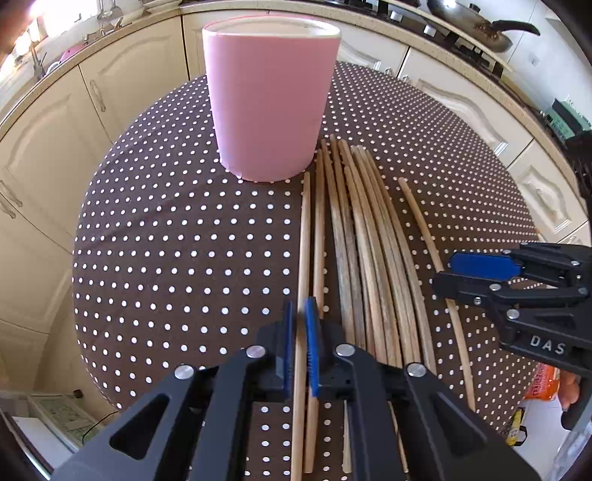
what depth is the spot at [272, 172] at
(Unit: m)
Roughly 0.160m.
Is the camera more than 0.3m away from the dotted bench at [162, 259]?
No.
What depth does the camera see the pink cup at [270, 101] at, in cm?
I'd say 11.1cm.
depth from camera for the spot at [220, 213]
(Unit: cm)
15.3cm, roughly.
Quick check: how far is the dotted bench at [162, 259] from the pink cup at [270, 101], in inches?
Close to 4.7in.
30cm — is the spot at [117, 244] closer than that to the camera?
Yes.
